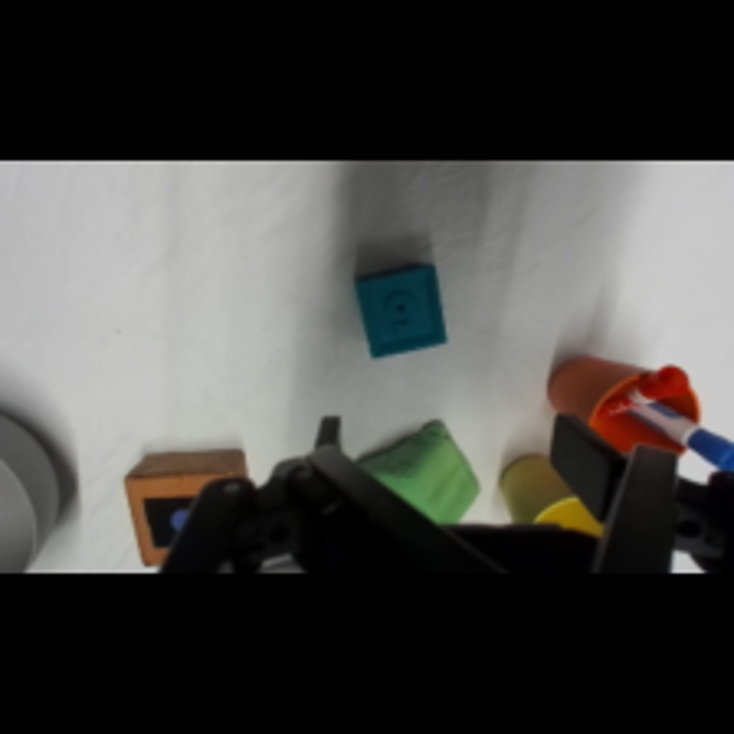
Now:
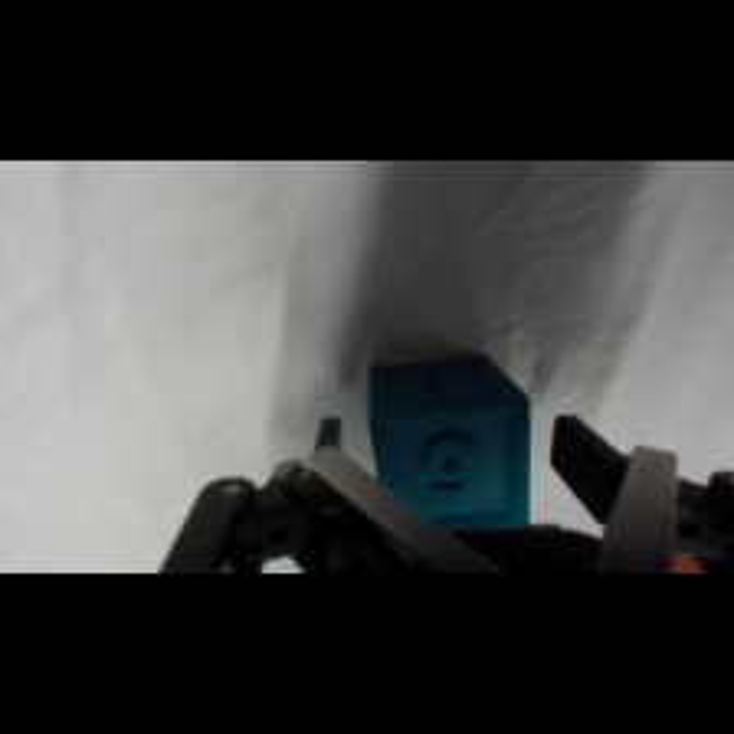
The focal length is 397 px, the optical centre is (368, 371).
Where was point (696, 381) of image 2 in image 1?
[543, 266]
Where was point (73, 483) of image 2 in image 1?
[182, 370]
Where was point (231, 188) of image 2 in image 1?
[268, 179]
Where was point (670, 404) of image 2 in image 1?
[531, 281]
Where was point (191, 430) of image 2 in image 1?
[253, 327]
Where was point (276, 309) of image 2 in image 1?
[298, 246]
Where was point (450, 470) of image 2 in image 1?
[401, 312]
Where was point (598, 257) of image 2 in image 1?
[474, 198]
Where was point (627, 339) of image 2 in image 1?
[499, 244]
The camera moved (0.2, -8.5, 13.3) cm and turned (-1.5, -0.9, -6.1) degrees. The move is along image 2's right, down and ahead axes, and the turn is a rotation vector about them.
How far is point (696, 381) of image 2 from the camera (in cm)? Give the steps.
In image 1: (543, 266)
Lens distortion: small
Without the rotation = (543, 266) rotated by (1.5, 0.9, 6.1) degrees = (563, 274)
Disparity in x = 563 - 696 = -133 px
Pixels from centre = 563 - 368 = 195 px
Depth = (focal length · move right - pixels from centre · move ahead) / disparity = (397 · 0.2 - 195 · 13.3) / (-133) = (79.4 - 2593.5) / (-133) = -2514.1 / (-133) = 18.9 cm
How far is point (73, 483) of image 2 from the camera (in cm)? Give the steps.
In image 1: (182, 370)
Lens distortion: small
Without the rotation = (182, 370) rotated by (1.5, 0.9, 6.1) degrees = (191, 340)
Disparity in y = 340 - 483 = -143 px
Pixels from centre = 340 - 371 = -31 px
Depth = (focal length · move down - pixels from centre · move ahead) / disparity = (397 · (-8.5) - (-31) · 13.3) / (-143) = (-3374.5 - (-412.3)) / (-143) = -2962.2 / (-143) = 20.7 cm
